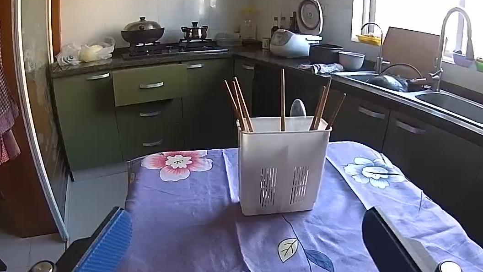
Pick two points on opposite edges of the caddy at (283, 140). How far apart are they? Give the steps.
Actual span ~ 14.2 cm
Opposite edges: (238, 145), (329, 136)
Apparent span = sqrt((329 - 238)**2 + (145 - 136)**2) = 91 px
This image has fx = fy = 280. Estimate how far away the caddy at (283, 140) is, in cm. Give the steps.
Distance from the camera = focal length * actual span / apparent span = 280 * 14.2 / 91 = 43.7 cm
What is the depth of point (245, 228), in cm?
44.4
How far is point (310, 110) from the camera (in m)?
1.380
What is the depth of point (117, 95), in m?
1.582
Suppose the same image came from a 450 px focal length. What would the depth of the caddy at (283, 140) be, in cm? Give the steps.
Distance from the camera = focal length * actual span / apparent span = 450 * 14.2 / 91 = 70.2 cm
